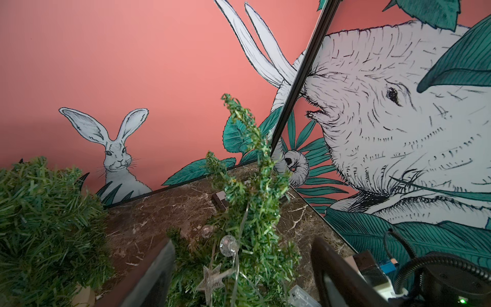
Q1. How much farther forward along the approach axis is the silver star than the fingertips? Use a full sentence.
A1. For the fingertips to be even with the silver star, the arm must advance 2.7 cm.

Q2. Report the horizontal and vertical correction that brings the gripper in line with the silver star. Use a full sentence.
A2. Lining the jaws up with the silver star requires a translation of 2.4 cm to the left and 8.7 cm down.

